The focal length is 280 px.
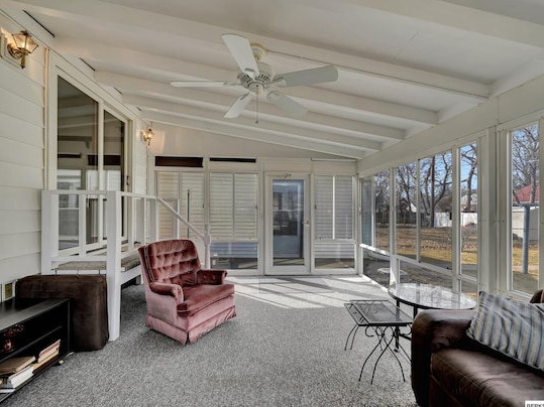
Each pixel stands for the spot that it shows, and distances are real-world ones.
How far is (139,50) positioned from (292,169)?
3.36 m

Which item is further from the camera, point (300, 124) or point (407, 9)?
point (300, 124)

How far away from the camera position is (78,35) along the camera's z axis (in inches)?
113

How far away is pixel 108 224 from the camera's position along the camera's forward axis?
2.77m

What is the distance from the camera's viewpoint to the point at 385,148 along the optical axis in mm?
4671

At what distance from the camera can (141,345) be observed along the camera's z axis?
2.76 m

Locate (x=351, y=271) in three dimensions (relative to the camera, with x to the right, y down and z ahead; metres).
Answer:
(1.65, 1.41, 5.78)

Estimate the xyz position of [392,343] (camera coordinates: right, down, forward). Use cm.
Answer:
(120, 140, 279)

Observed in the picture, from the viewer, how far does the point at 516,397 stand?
4.16 ft

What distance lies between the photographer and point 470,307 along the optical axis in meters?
2.29

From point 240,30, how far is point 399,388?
3.09 meters

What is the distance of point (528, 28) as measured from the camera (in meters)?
1.86

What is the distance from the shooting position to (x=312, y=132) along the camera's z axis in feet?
15.6

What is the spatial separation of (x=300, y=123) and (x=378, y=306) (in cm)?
293

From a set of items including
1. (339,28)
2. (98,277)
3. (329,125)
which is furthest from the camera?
(329,125)

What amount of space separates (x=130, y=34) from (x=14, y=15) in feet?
2.89

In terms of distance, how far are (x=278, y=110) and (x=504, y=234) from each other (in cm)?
296

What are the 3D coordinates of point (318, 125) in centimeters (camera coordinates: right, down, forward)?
(69, -115, 415)

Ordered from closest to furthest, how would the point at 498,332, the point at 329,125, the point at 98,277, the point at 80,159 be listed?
the point at 498,332
the point at 98,277
the point at 80,159
the point at 329,125

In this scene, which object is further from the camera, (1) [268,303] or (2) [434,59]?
(1) [268,303]

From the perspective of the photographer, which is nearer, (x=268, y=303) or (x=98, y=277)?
(x=98, y=277)

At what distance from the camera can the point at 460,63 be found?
239 centimetres

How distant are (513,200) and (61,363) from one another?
4.19 m
